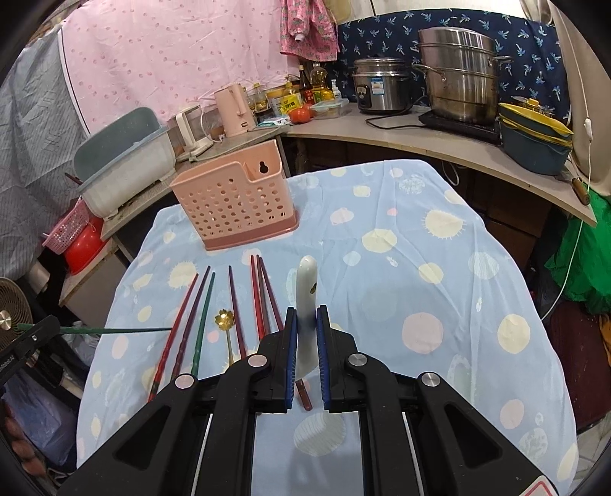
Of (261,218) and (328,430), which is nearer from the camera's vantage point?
(328,430)

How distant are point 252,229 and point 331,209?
0.470 feet

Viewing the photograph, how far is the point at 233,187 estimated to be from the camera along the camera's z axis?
343 millimetres

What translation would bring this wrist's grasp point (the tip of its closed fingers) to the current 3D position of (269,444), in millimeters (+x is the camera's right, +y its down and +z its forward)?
(-37, 142, 41)

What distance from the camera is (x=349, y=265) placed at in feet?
1.03

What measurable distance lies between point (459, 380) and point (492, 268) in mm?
156

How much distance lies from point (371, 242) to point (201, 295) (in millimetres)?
270

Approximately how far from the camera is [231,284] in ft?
1.11

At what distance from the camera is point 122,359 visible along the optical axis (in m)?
0.27

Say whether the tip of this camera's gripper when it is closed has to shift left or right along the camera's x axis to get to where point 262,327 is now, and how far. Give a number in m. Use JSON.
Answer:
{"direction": "left", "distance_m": 0.055}

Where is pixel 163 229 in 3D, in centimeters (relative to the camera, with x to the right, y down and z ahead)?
(-36.4, -6.9, 52.0)

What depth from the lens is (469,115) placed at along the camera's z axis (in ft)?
1.65

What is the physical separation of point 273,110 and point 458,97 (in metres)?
0.88

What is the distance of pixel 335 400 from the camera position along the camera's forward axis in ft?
0.21

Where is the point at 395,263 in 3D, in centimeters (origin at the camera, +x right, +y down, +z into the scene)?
(11.4, 0.8, 29.3)

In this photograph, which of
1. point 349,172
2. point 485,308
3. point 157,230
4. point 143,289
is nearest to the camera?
point 485,308

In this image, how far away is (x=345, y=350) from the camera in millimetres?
86

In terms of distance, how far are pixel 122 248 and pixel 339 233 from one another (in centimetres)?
74.4

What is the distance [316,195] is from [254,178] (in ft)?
0.43

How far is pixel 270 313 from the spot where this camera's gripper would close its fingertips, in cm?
17.0

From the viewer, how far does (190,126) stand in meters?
0.79

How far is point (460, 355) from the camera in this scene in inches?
7.33

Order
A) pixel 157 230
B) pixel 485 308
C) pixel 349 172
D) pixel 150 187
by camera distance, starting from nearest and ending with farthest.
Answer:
pixel 485 308
pixel 349 172
pixel 157 230
pixel 150 187

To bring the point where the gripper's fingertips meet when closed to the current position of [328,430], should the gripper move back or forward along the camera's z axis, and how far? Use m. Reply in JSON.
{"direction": "forward", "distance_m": 0.044}

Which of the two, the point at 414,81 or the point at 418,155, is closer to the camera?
the point at 418,155

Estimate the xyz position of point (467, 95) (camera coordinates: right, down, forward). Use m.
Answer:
(0.474, -0.479, 0.455)

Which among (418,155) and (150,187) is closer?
(418,155)
